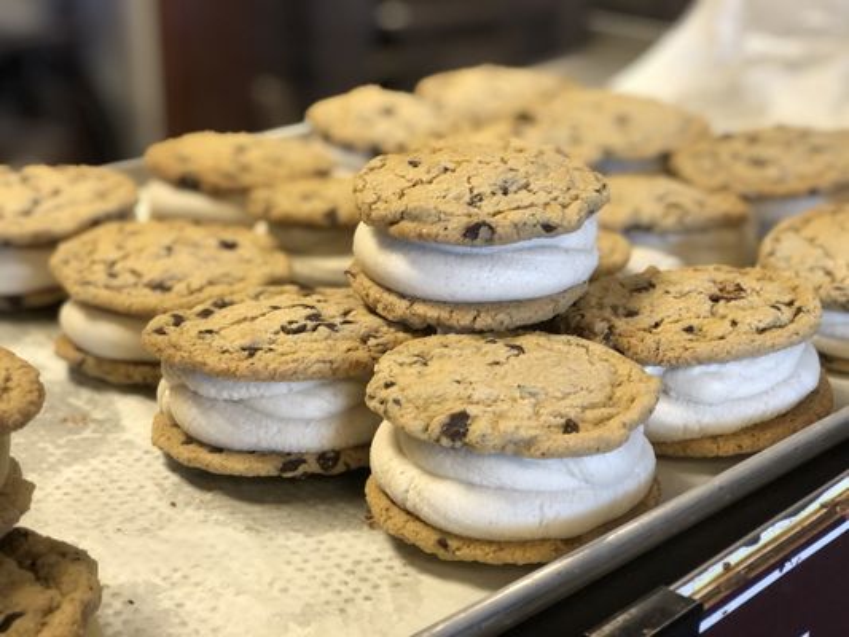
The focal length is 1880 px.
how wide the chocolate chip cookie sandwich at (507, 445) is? 90 millimeters
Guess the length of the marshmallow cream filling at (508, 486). 89 millimeters
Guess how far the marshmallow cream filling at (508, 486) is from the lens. 612 millimeters
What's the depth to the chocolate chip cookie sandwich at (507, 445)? 596 millimeters
